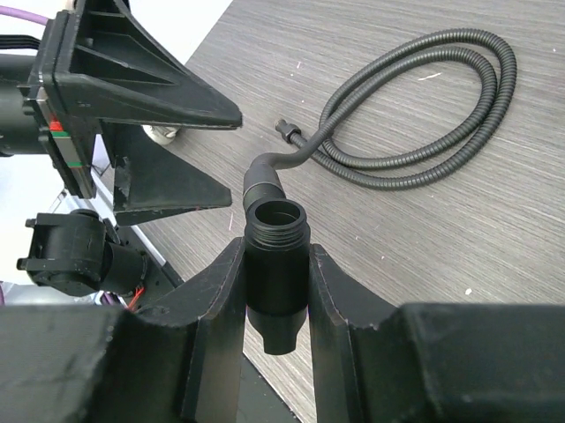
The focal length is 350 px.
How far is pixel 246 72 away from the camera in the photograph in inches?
21.07

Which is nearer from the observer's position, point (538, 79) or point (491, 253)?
point (491, 253)

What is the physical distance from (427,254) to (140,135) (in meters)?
0.267

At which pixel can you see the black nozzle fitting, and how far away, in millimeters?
(275, 265), 120 millimeters

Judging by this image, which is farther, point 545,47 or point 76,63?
point 545,47

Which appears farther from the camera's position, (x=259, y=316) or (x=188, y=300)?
(x=259, y=316)

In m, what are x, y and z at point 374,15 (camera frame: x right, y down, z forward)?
(0.121, -0.260, 0.455)

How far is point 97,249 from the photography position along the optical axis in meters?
0.390

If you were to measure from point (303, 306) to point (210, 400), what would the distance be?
0.066 meters

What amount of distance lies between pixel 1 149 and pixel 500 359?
0.801 ft

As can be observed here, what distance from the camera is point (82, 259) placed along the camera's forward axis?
37.3 cm

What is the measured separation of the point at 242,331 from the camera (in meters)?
0.117

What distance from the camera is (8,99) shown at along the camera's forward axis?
177 millimetres

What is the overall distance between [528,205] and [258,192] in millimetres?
263

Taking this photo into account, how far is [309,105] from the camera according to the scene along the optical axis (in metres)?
0.453

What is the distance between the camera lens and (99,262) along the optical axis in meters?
0.391

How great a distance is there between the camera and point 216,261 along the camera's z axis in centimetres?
11.7

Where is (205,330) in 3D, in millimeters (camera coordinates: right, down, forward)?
(-14, 21, 61)
